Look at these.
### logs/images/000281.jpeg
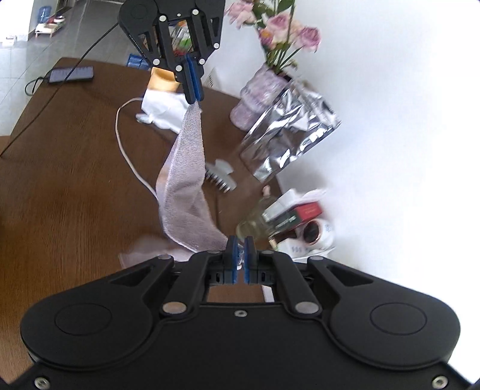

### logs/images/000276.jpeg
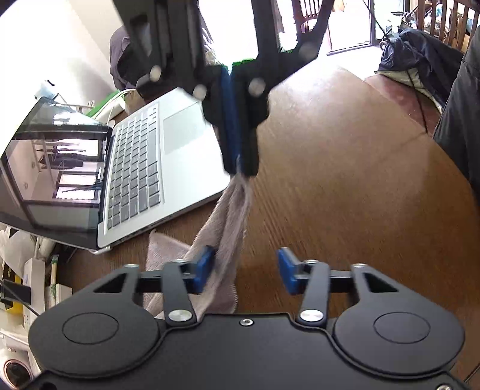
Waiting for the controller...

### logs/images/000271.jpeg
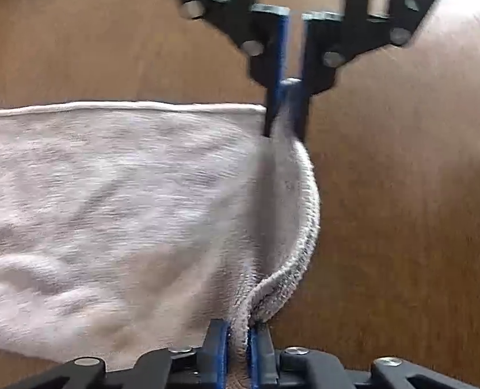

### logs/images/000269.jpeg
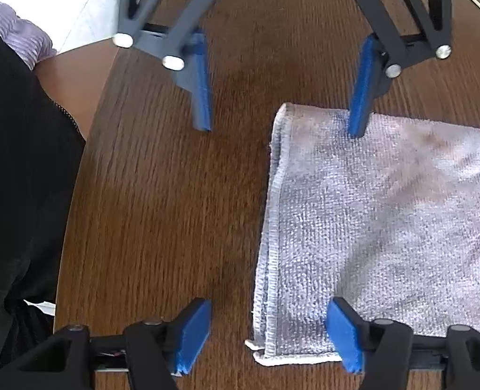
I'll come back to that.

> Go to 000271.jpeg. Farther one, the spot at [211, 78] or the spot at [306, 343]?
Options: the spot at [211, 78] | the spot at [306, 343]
the spot at [211, 78]
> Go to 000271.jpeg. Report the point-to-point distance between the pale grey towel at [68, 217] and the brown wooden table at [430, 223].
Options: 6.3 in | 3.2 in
6.3 in
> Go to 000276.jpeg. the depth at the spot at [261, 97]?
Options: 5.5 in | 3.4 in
3.4 in
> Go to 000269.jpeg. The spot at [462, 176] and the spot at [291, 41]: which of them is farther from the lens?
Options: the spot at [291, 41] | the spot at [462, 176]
the spot at [291, 41]
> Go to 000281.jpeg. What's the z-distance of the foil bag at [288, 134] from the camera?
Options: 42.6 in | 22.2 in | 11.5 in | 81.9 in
22.2 in
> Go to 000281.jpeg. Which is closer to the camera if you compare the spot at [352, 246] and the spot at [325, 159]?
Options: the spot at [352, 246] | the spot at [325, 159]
the spot at [352, 246]
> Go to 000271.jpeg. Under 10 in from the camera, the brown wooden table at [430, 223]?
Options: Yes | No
Yes
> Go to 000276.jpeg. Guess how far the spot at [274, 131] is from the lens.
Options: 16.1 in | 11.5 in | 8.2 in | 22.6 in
11.5 in
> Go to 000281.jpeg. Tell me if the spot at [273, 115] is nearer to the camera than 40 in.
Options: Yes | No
Yes
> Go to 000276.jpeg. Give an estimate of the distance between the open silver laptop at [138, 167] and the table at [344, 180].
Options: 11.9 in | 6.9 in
11.9 in
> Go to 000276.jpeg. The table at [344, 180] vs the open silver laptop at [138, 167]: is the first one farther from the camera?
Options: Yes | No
No
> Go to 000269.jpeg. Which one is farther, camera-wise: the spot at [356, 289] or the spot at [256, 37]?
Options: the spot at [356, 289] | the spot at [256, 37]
the spot at [256, 37]
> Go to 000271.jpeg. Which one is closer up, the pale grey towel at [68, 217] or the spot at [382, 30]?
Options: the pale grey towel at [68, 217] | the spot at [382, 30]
the spot at [382, 30]
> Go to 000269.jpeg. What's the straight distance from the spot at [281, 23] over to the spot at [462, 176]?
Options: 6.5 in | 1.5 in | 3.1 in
6.5 in
